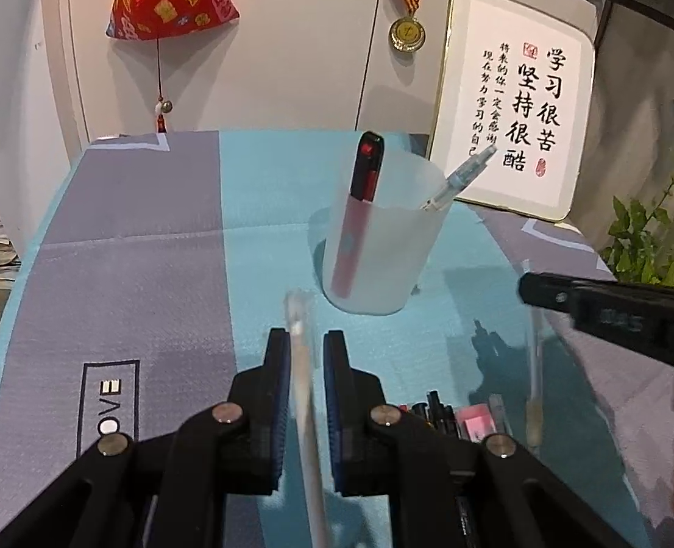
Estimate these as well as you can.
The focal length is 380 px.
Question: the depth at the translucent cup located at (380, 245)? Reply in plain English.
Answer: The distance between the lens and the translucent cup located at (380, 245) is 21 cm.

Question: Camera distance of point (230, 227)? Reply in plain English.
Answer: The depth of point (230, 227) is 30 cm.

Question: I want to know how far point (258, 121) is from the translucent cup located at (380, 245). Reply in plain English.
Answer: From point (258, 121) to the translucent cup located at (380, 245) it is 51 cm.

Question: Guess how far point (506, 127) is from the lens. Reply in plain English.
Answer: The z-distance from the camera to point (506, 127) is 35 cm.

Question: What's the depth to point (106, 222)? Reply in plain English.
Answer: The range from the camera to point (106, 222) is 28 cm.

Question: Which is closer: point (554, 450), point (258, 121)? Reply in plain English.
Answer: Comparing point (554, 450) with point (258, 121), the nearer to the camera is point (554, 450).

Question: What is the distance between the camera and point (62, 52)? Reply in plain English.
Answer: Point (62, 52) is at a depth of 41 cm.

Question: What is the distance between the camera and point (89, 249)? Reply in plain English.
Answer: The distance from the camera to point (89, 249) is 25 cm.

